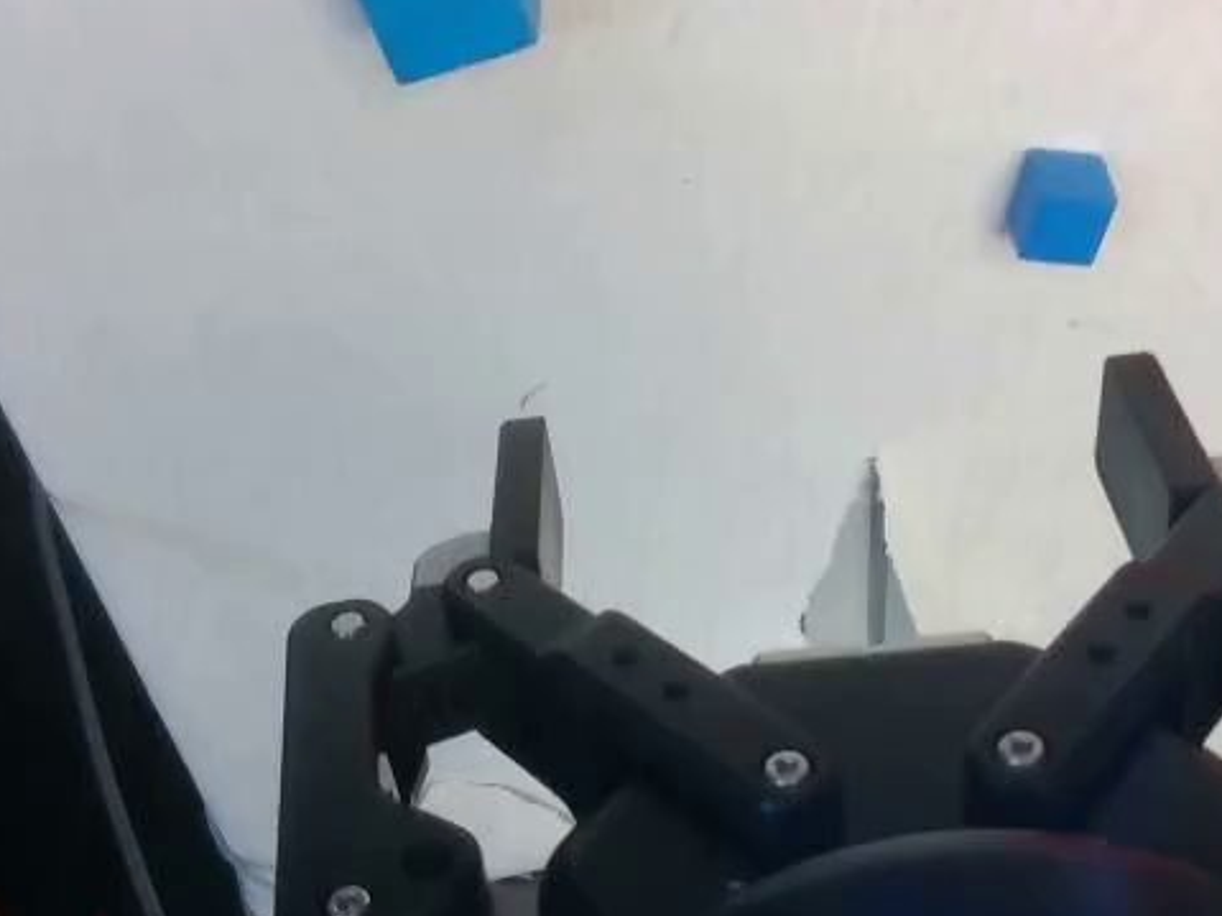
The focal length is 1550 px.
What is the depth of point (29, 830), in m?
1.38
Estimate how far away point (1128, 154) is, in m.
0.58
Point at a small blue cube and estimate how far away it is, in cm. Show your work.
Pixel: (1065, 197)
Edges: (1057, 260), (1067, 151)
Size in the image = √((1067 - 1057)² + (260 - 151)²) = 109 px
True size ≈ 3.9 cm
Distance = focal length × true size / size in the image = 1550 × 3.9 / 109 = 55.5 cm
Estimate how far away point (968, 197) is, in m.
0.60
